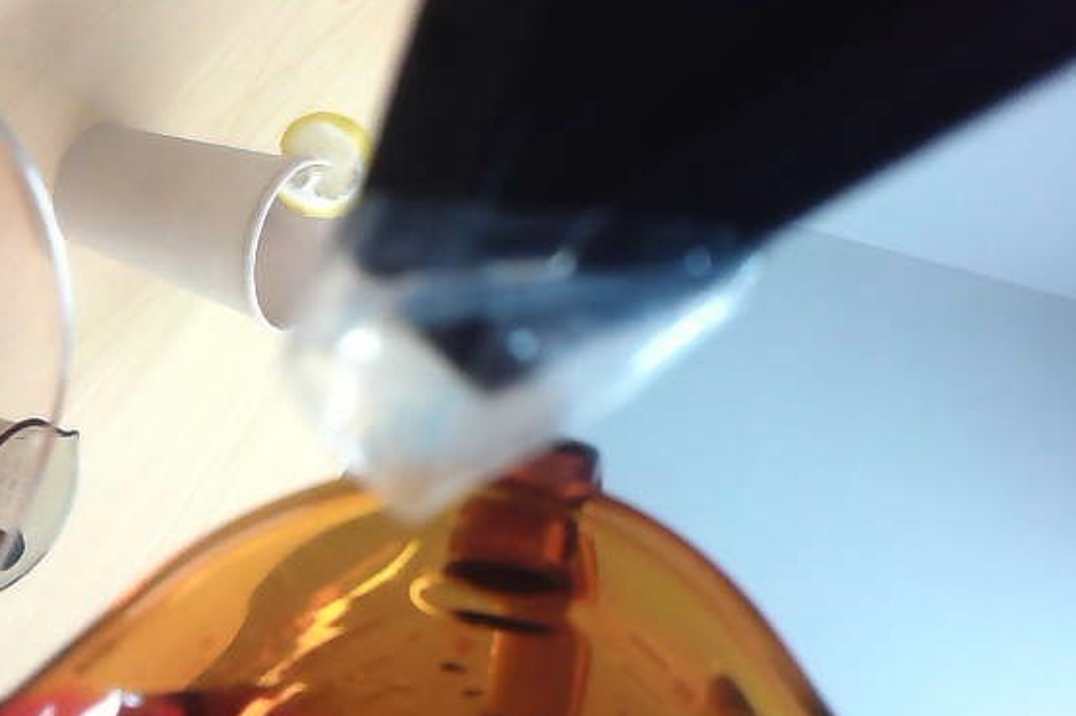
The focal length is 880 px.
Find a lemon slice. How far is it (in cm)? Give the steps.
Location: (328, 136)
Edge pixels: (323, 217), (327, 113)
Size in the image = √((327 − 323)² + (217 − 113)²) = 104 px
Physical size ≈ 4.2 cm
Depth = focal length × physical size ÷ size in the image = 880 × 4.2 ÷ 104 = 35.5 cm
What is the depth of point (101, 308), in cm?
39.7
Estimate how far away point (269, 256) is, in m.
0.391
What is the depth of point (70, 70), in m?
0.339
